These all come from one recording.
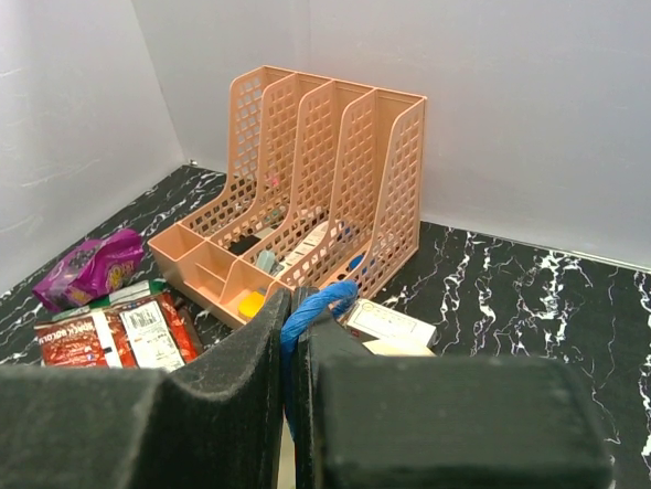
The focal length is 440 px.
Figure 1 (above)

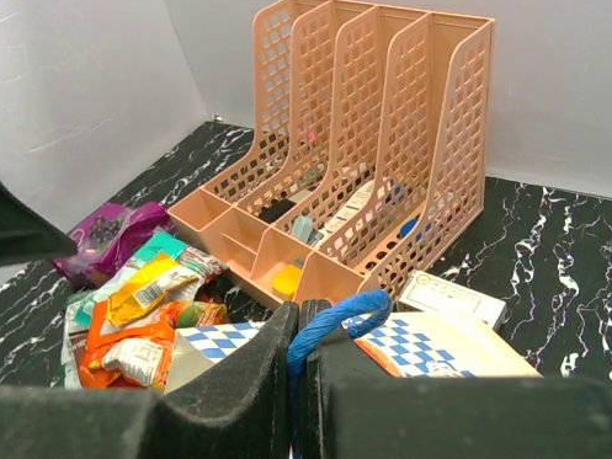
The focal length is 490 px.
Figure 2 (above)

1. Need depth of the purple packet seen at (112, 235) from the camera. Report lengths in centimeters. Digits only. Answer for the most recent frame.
71.4
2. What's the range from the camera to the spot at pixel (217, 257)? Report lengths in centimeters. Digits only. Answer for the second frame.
68.5
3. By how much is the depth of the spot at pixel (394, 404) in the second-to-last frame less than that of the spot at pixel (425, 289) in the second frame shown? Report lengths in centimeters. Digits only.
53.8
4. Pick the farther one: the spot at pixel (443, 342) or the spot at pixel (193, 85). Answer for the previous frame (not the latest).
spot at pixel (193, 85)
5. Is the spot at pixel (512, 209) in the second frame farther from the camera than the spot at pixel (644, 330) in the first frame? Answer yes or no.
yes
